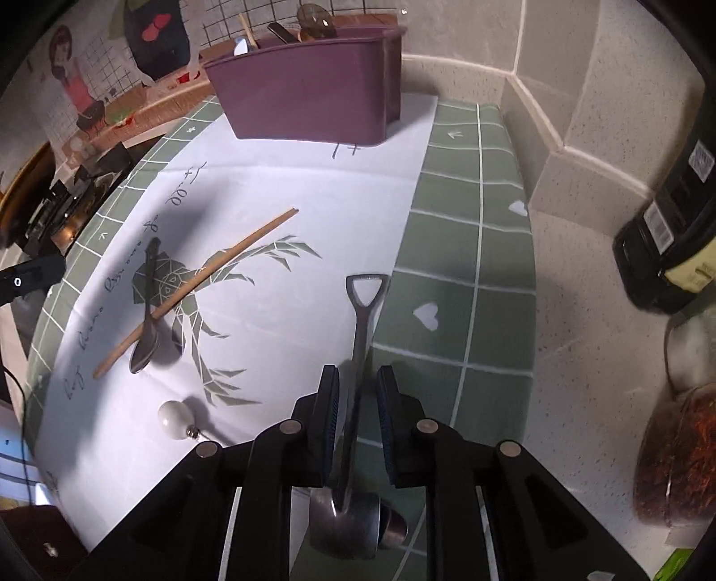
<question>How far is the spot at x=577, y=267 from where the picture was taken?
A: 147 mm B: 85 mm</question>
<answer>A</answer>
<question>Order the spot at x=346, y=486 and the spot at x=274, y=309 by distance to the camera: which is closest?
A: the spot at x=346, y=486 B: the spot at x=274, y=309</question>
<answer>A</answer>
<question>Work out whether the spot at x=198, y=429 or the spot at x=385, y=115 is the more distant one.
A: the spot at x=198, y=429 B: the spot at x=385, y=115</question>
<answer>B</answer>
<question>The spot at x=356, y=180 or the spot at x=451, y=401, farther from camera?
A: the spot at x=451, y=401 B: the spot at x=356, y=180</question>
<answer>B</answer>
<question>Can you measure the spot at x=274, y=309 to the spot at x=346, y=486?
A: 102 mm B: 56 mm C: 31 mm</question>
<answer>A</answer>
